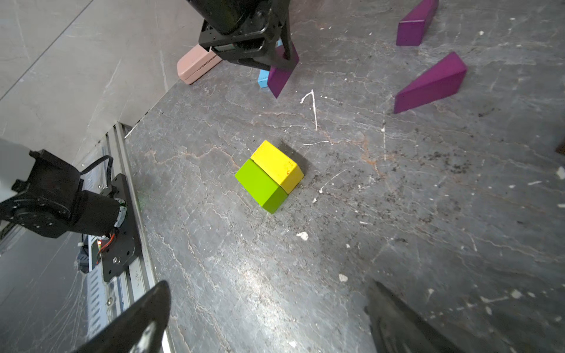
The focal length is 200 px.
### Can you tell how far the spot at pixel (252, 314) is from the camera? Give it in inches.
8.1in

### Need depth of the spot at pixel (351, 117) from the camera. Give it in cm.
24.9cm

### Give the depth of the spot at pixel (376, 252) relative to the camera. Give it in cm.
18.3cm

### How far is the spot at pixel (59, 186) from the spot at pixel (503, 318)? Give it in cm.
47.7cm

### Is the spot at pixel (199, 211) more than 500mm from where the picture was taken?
No

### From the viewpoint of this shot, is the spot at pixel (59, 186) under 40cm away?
Yes

